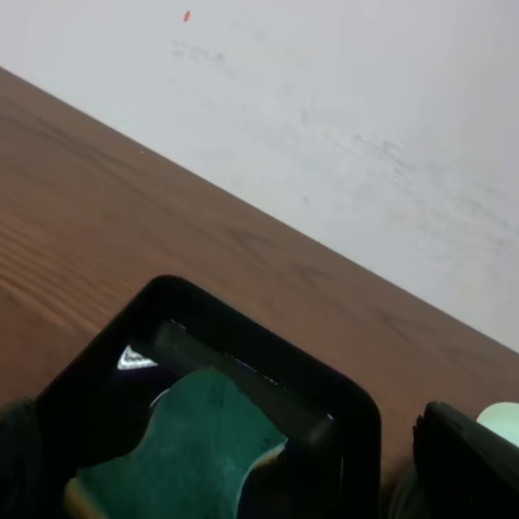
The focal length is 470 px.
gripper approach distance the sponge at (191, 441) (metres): 0.113
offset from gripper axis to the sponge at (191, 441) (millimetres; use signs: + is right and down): [-21, 127]
